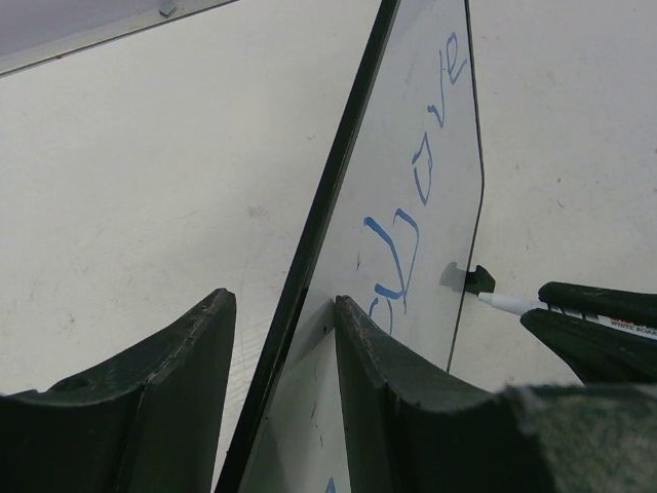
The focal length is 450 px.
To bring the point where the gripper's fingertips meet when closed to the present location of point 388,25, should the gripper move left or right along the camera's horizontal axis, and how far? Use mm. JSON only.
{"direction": "right", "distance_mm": 36}

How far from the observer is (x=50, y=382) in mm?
361

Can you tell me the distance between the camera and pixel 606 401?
0.113 ft

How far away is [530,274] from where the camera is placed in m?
0.448

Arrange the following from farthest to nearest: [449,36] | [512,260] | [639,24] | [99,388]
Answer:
[639,24] > [512,260] > [449,36] > [99,388]

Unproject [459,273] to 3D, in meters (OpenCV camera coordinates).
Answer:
(0.113, 0.024, 0.392)

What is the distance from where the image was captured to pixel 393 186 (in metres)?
0.197

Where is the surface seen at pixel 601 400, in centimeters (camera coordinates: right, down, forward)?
(2.1, 1.2, 3.5)

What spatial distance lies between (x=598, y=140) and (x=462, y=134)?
0.280 metres

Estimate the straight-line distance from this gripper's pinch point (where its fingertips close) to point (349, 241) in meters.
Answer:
0.032

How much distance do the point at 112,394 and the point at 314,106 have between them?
1.509ft

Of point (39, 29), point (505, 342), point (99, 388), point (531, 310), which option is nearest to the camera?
point (99, 388)

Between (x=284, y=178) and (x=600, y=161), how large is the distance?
0.345 meters

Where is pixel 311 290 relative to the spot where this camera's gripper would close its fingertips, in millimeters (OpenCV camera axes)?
(10, -6, -16)

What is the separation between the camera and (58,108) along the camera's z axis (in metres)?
0.451

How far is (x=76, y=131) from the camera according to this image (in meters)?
0.444

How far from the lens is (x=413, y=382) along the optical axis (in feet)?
0.251

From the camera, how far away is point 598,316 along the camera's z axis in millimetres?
200

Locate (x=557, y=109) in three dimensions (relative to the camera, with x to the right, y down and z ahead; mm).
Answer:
(260, -156, 522)

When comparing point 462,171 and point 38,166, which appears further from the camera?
point 38,166

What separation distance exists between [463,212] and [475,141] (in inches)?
2.46

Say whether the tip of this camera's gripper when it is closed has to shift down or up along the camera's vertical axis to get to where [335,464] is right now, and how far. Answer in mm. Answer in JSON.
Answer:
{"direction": "down", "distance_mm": 68}

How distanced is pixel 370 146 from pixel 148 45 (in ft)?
1.442

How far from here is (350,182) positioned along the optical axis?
15.1cm

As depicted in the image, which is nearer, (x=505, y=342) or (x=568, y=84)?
(x=505, y=342)

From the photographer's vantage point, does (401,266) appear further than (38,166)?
No

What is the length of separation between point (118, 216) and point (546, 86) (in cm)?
49.5
